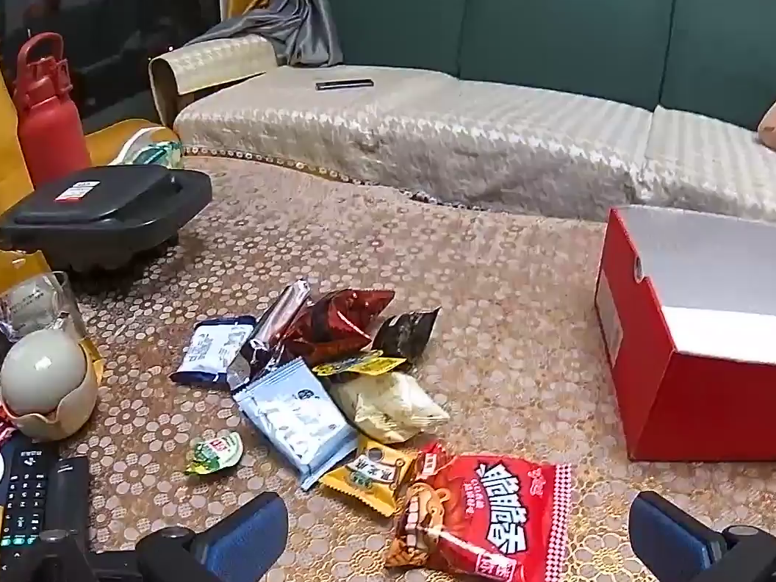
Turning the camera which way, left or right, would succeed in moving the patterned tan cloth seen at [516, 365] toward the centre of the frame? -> right
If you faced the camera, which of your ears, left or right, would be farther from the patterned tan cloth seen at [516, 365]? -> right
